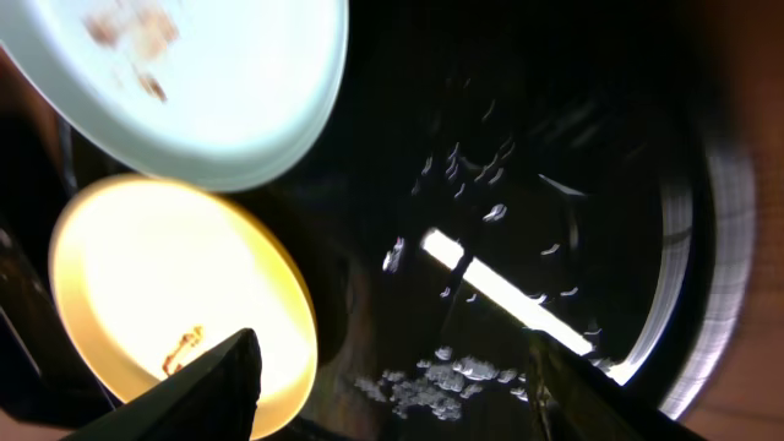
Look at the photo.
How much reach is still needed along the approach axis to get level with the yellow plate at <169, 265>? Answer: About 5.9 inches, forward only.
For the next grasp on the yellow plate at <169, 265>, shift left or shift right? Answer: From what I can see, left.
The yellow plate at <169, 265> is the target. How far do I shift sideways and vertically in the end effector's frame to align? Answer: Shift 5.7 inches left and 2.5 inches down.
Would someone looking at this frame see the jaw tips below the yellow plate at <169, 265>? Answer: Yes.
